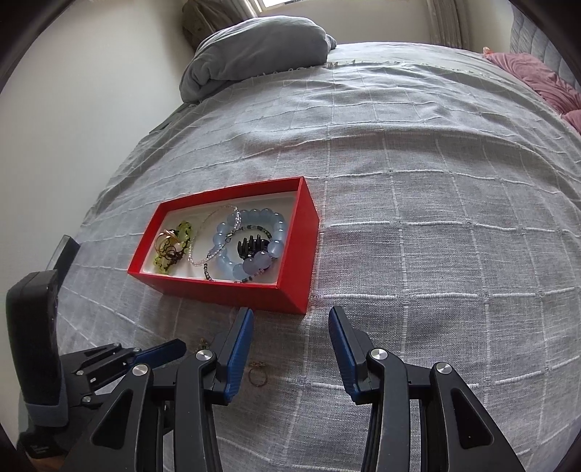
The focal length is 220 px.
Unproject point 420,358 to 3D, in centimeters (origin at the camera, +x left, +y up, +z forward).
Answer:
(-9.0, -7.3, 12.7)

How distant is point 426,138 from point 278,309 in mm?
267

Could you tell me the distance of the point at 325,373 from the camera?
5.69 inches

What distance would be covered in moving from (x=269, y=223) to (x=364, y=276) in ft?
0.278

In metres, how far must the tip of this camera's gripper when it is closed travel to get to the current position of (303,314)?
0.042

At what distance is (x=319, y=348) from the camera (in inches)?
6.09

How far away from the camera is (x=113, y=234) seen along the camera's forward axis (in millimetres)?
362

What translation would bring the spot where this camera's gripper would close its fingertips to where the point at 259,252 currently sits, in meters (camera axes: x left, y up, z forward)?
(0.023, 0.038, 0.019)

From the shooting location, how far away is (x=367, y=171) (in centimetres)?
22.9

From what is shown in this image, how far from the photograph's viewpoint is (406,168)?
0.212 meters

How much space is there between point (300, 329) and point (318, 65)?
815 mm

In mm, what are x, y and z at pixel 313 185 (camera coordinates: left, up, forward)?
(-23, 77, 241)

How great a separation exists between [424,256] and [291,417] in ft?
0.539

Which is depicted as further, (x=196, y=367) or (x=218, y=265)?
(x=218, y=265)

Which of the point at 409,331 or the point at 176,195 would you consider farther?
the point at 176,195

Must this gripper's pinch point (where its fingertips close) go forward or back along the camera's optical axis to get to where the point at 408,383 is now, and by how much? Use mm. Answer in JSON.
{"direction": "back", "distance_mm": 69}

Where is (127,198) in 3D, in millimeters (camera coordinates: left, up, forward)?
(406, 139, 430)

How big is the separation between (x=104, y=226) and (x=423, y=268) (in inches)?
24.64

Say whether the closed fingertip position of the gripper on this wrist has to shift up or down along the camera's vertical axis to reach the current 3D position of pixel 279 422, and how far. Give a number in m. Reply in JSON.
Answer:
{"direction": "down", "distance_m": 0.087}

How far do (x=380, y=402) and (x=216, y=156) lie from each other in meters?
0.412

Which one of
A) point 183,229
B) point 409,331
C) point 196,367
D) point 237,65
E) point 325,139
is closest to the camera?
point 196,367

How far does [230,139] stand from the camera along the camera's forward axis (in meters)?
0.373

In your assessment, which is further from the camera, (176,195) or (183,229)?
(176,195)

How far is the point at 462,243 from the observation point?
15.5cm

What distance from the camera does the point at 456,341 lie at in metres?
0.121

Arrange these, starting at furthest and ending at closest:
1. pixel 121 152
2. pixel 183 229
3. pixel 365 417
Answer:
pixel 121 152
pixel 183 229
pixel 365 417

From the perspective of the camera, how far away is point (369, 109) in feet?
0.991
